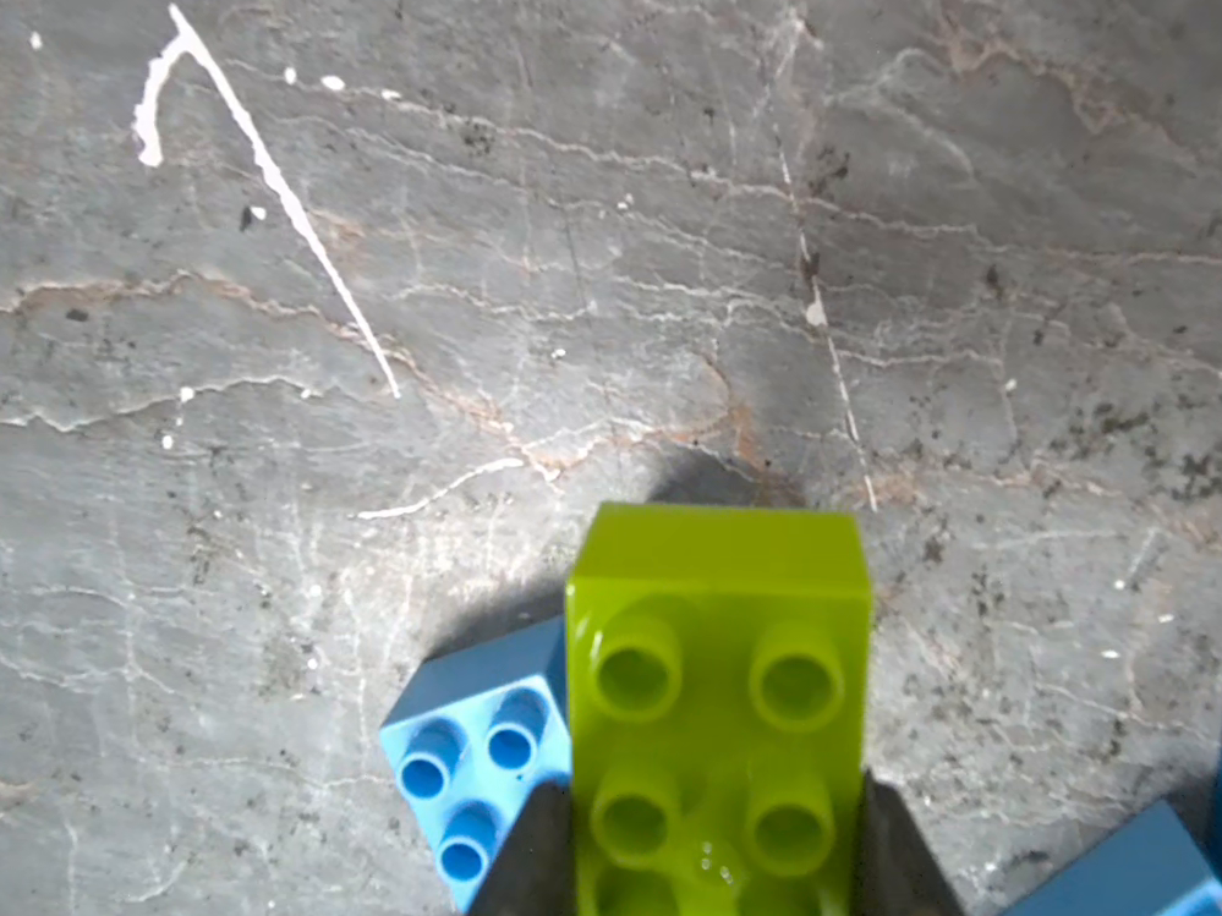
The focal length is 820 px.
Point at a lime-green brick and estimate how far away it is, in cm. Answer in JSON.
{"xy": [717, 603], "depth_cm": 8.2}
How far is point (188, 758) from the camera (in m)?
0.165
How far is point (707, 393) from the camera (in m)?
0.147
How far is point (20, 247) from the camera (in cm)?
14.5
